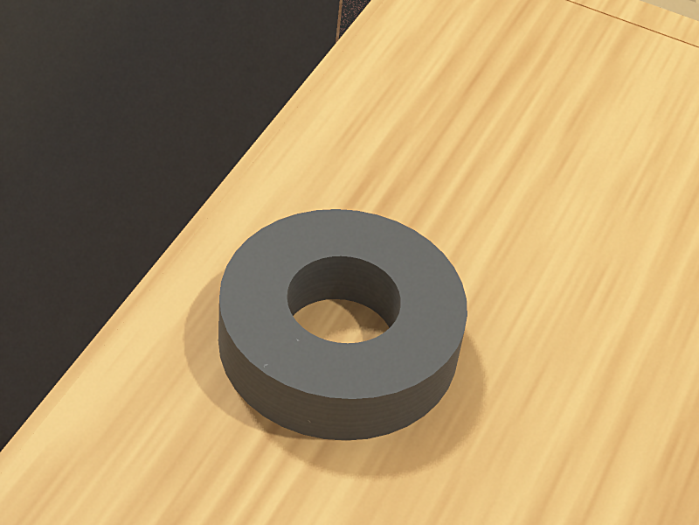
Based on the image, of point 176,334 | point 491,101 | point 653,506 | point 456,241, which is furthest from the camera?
point 491,101

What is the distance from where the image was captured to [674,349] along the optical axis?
1.373 feet

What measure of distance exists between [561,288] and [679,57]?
127mm

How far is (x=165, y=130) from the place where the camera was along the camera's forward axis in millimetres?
1108

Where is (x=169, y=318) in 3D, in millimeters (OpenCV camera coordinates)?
(-52, 16, 410)

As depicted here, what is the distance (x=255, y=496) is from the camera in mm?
372

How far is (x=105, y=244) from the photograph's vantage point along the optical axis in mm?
1066

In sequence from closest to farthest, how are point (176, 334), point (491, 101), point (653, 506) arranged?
point (653, 506)
point (176, 334)
point (491, 101)

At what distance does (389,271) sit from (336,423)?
0.049 m

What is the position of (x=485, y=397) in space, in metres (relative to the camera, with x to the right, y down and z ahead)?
(0.038, 0.038, 0.401)

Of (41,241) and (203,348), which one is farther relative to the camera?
(41,241)

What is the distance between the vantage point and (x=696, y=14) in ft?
3.484

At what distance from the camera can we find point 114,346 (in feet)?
1.317

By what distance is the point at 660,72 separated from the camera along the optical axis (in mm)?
505

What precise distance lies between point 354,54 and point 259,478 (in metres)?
0.179

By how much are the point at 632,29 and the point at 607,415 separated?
0.587ft

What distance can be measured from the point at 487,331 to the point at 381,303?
33 millimetres

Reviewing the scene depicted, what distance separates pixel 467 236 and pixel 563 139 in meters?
0.059

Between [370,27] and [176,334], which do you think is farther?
[370,27]

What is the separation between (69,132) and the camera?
936mm

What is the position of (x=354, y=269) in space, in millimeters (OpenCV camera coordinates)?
(1, 2, 410)

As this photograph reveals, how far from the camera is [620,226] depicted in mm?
451
